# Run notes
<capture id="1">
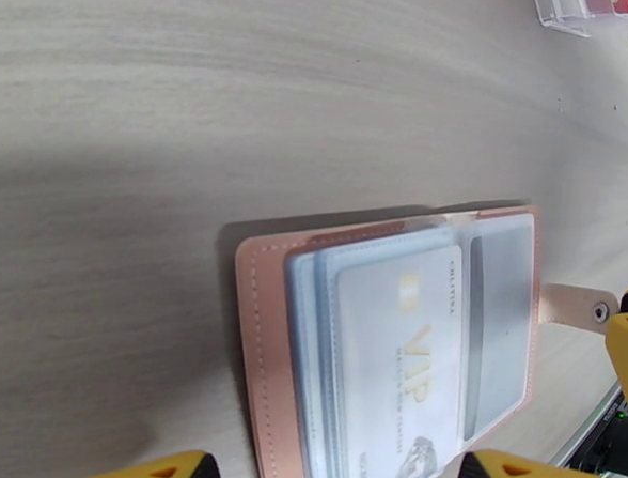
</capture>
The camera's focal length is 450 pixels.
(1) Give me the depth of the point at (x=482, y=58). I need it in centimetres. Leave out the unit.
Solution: 17.9
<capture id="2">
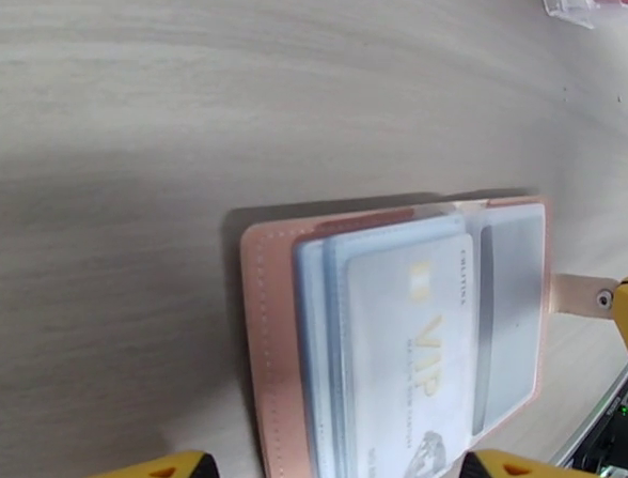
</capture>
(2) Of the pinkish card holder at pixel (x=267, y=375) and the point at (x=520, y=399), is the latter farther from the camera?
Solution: Yes.
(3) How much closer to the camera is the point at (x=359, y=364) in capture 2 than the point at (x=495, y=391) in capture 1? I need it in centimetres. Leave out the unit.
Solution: 6.0
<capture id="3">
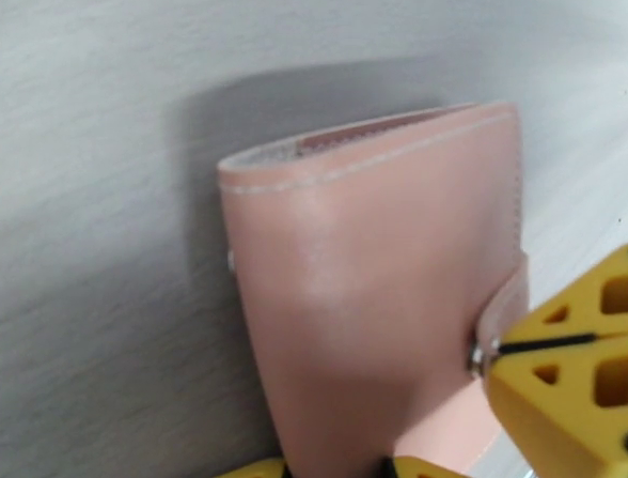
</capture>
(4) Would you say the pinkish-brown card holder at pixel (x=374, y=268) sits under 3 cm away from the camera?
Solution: No.
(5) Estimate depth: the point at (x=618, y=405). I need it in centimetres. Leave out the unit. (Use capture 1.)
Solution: 36.3
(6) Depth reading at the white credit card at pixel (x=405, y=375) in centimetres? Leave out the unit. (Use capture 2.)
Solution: 12.7
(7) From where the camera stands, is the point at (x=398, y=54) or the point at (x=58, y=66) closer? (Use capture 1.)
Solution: point at (x=58, y=66)
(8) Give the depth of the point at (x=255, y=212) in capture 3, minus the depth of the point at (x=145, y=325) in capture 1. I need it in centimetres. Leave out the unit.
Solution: -3.8
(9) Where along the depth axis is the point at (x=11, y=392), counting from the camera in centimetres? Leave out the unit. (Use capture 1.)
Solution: 7.7
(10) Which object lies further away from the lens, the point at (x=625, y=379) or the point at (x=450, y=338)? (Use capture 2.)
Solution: point at (x=625, y=379)
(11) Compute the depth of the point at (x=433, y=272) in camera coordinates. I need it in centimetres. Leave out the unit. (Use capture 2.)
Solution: 13.1
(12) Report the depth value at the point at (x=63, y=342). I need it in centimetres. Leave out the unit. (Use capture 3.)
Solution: 6.0
